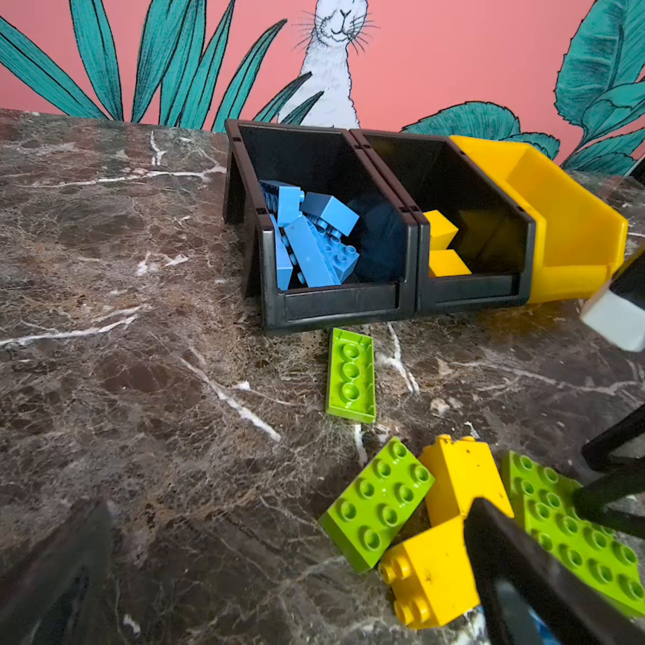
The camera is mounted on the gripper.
<question>Which direction would be a mistaken instruction for sliding from the blue brick at column 324, row 207 over to the yellow brick at column 442, row 229 in this image, right or left? Answer in JSON.</question>
<answer>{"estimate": "left"}</answer>
<question>Should a planner that only sees the right half of the picture be able to grasp the yellow brick at column 442, row 229? Answer in JSON.</question>
<answer>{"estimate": "yes"}</answer>
<question>In top-left-origin pixel coordinates, is the y of the blue brick at column 324, row 207 minus the y of the green brick at column 364, row 520 negative or positive? Answer in JSON.</question>
<answer>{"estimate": "negative"}</answer>
<question>If you guide a person facing the camera toward the yellow bin at column 579, row 231 by clock directions, with 12 straight ahead, is it closer to 3 o'clock or 9 o'clock? Answer in JSON.</question>
<answer>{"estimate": "9 o'clock"}</answer>
